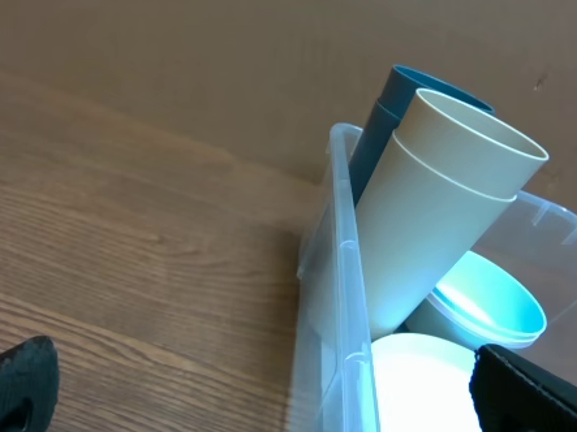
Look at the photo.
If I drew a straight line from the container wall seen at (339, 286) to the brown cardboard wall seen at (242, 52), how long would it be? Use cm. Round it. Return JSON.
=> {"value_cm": 44}
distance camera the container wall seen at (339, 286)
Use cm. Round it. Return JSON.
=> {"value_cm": 20}
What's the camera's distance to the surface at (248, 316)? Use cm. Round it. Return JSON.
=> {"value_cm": 35}
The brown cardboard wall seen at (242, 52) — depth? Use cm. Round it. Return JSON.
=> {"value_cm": 55}
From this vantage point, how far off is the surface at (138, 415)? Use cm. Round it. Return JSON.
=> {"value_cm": 25}
